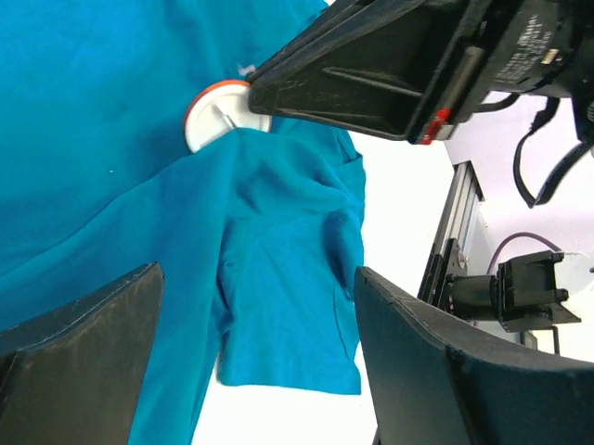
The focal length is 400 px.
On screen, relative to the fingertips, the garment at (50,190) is higher.
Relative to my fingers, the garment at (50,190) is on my left.
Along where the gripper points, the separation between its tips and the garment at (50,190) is 5.0 cm.
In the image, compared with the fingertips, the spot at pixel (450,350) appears lower.
